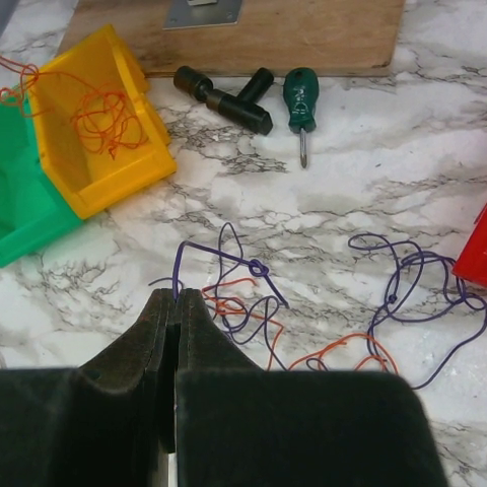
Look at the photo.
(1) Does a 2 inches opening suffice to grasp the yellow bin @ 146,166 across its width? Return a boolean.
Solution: False
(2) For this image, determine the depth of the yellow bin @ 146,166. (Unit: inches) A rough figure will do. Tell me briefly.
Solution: The camera is 16 inches from the yellow bin @ 146,166.
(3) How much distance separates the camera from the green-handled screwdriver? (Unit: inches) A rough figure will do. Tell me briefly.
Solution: Somewhere near 15 inches.
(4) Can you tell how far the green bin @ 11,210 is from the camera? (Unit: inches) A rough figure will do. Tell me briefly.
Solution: About 20 inches from the camera.
